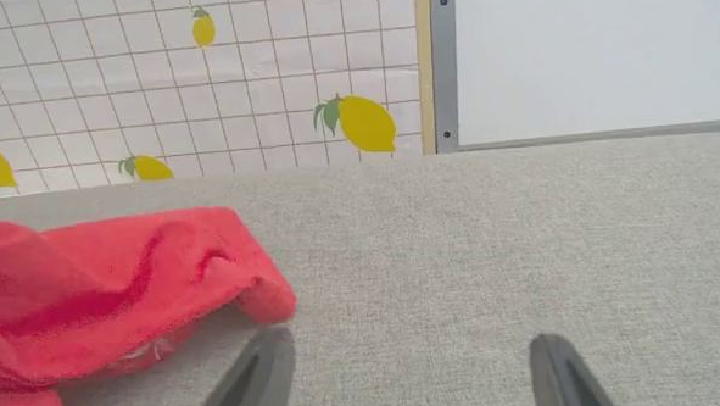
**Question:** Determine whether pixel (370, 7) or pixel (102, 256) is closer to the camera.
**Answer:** Pixel (102, 256).

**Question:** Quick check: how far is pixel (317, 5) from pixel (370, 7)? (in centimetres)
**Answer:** About 7.2 cm.

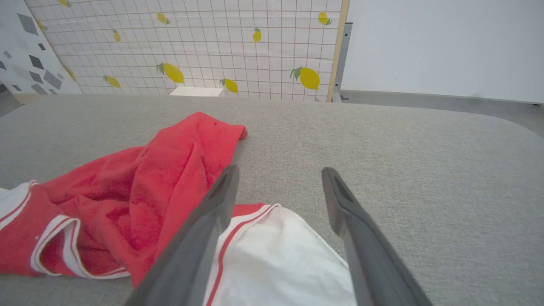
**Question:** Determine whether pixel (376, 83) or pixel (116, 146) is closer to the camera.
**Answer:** Pixel (116, 146).

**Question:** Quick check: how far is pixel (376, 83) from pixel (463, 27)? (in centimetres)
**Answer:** About 37.0 cm.

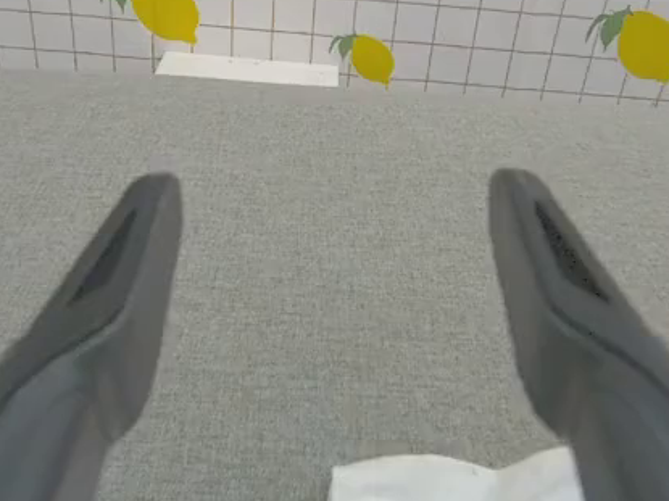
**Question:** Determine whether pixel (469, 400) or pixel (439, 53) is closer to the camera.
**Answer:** Pixel (469, 400).

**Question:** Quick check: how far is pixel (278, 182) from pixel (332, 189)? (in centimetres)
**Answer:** About 2.5 cm.

